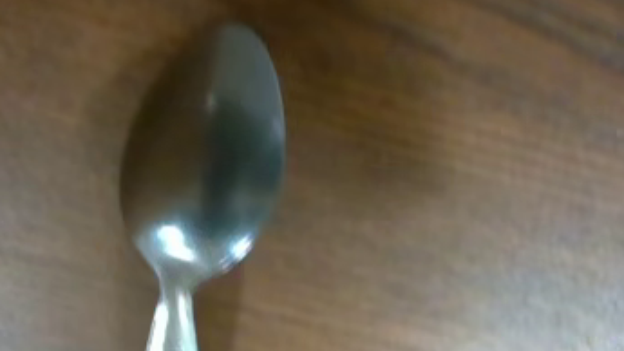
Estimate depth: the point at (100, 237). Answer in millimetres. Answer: 116
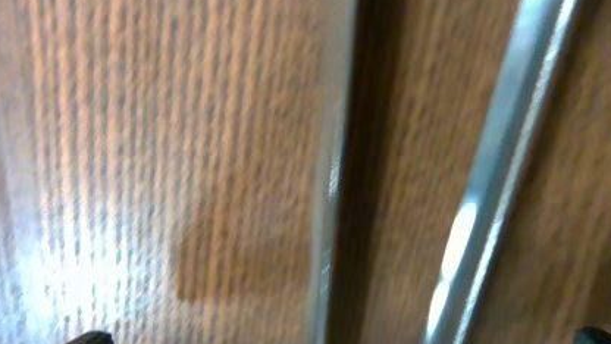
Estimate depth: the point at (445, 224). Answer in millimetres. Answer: 94
